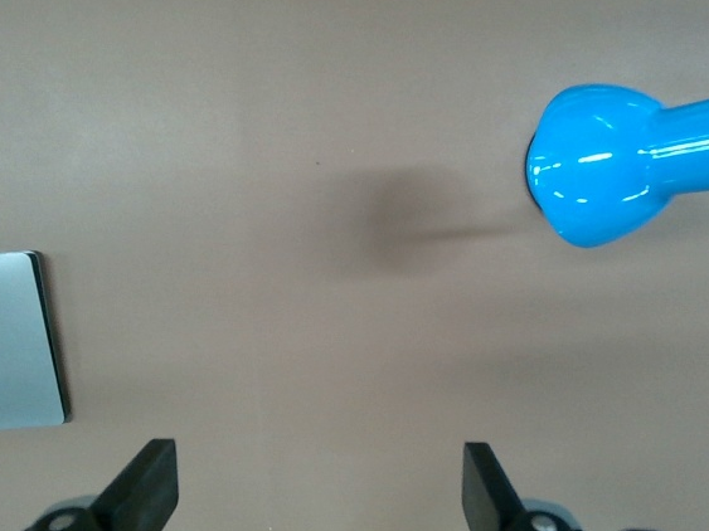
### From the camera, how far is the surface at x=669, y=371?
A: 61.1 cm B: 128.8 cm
A

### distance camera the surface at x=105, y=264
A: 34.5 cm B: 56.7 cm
B

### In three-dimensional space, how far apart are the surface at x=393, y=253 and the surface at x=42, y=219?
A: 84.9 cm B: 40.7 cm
B

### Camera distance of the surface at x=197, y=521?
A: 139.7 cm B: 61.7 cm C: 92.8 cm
B

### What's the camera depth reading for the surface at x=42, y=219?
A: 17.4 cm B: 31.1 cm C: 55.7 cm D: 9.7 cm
C

